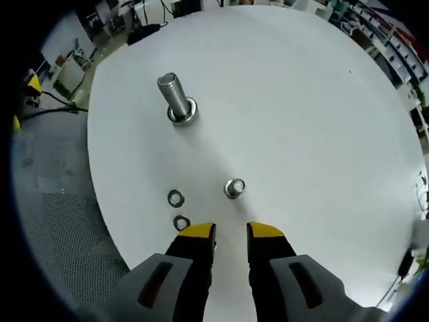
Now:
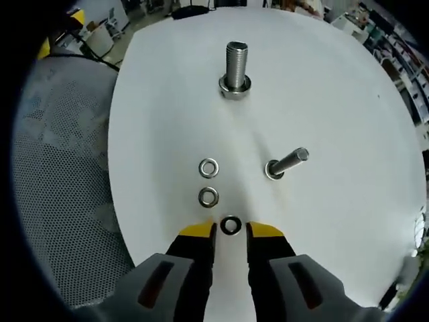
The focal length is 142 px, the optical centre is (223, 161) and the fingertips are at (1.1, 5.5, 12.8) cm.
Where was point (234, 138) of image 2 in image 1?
[192, 165]
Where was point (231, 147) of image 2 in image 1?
[191, 175]
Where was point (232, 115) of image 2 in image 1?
[187, 142]
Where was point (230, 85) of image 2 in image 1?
[178, 114]
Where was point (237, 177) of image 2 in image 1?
[202, 201]
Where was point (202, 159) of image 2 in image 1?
[169, 192]
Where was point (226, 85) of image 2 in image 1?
[174, 115]
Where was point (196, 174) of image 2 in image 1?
[167, 205]
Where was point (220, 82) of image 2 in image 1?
[168, 113]
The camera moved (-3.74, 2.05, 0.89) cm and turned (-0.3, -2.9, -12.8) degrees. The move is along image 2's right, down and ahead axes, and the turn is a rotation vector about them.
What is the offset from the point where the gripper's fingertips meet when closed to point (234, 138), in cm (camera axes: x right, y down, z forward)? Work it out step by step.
In image 1: (192, 165)
Lens distortion: small
With the camera's turn undone = (192, 165) rotated by (0.3, 2.9, 12.8) degrees = (199, 158)
Shift in x = 199 - 234 = -35 px
Pixels from centre = 199 - 223 = -24 px
Depth = (focal length · move right - pixels from centre · move ahead) / shift = (142 · (-3.74) - (-24) · 0.89) / (-35) = (-531.08 - (-21.36)) / (-35) = -509.72 / (-35) = 14.6 cm
Right of the camera = (x - centre x) · depth / focal length = (234 - 223) · 14.6 / 142 = 1.1 cm
Down from the camera = (y - centre y) · depth / focal length = (138 - 161) · 14.6 / 142 = -2.4 cm
Offset = (right, down, depth) - fingertips = (1.1, -2.4, 14.6) - (1.1, 5.5, 12.8) = (0.0, -7.9, 1.8) cm
If I closed now, would that point be between the fingertips? no
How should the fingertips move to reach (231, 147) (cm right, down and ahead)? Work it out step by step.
In image 1: (191, 175)
Lens distortion: small
With the camera's turn undone = (191, 175) rotated by (0.3, 2.9, 12.8) degrees = (196, 168)
Shift in x = 196 - 231 = -35 px
Pixels from centre = 196 - 223 = -27 px
Depth = (focal length · move right - pixels from centre · move ahead) / shift = (142 · (-3.74) - (-27) · 0.89) / (-35) = (-531.08 - (-24.03)) / (-35) = -507.05 / (-35) = 14.5 cm
Right of the camera = (x - centre x) · depth / focal length = (231 - 223) · 14.5 / 142 = 0.8 cm
Down from the camera = (y - centre y) · depth / focal length = (147 - 161) · 14.5 / 142 = -1.4 cm
Offset = (right, down, depth) - fingertips = (0.8, -1.4, 14.5) - (1.1, 5.5, 12.8) = (-0.3, -6.9, 1.7) cm
If I closed now, would that point be between the fingertips? no
